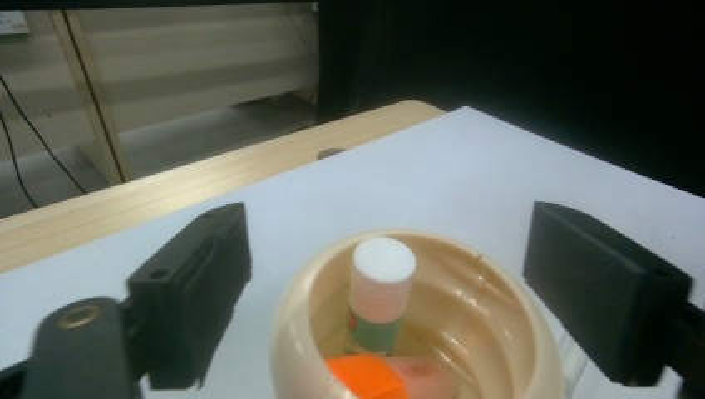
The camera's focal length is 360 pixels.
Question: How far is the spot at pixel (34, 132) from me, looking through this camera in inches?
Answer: about 41.7 inches

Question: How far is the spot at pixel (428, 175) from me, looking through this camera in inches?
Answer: about 15.2 inches

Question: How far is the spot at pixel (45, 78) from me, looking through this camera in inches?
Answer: about 41.5 inches

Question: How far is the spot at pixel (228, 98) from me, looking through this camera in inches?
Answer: about 60.4 inches

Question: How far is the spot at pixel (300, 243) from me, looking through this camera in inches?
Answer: about 11.2 inches

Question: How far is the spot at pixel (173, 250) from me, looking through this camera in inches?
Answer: about 2.9 inches

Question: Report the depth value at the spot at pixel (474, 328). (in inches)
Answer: about 6.4 inches

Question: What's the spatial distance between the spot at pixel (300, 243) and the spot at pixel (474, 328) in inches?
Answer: about 6.2 inches

